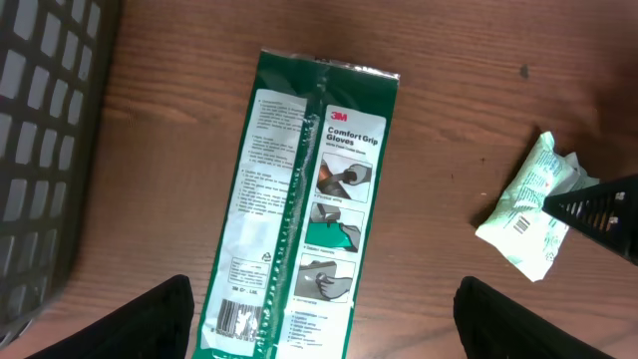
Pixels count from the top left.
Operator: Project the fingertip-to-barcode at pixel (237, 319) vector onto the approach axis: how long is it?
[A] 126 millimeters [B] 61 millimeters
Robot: A
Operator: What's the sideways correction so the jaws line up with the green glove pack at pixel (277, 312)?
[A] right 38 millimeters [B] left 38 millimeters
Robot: B
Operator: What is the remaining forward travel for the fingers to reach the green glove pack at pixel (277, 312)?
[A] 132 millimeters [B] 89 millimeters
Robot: A
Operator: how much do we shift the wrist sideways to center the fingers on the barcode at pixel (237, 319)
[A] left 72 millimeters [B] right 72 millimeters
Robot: A
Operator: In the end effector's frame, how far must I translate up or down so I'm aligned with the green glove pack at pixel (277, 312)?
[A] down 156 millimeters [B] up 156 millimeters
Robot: A
